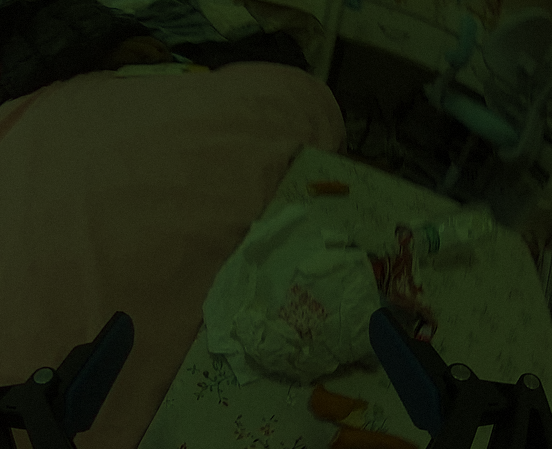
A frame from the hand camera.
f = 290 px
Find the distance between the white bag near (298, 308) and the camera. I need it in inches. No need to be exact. about 7 inches
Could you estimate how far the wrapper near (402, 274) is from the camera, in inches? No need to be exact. about 9 inches
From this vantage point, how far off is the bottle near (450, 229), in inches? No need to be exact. about 12 inches
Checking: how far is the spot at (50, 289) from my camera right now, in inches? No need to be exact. about 7 inches
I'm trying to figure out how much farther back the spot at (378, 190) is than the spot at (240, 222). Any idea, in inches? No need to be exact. about 5 inches
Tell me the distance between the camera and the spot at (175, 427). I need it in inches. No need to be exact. about 6 inches
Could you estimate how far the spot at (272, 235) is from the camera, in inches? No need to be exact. about 9 inches
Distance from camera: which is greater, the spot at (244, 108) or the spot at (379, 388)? the spot at (244, 108)
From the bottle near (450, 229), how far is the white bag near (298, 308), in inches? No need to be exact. about 10 inches
